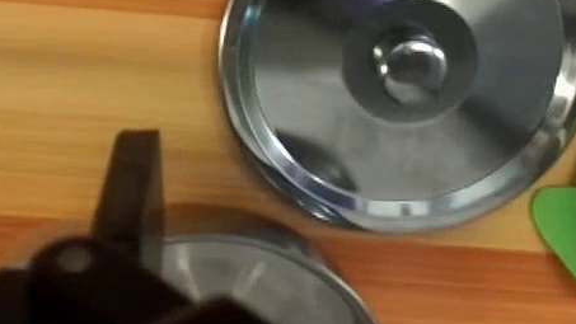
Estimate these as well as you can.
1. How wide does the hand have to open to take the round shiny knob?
Approximately 1.8 cm.
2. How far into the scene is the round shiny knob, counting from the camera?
Depth: 24.3 cm.
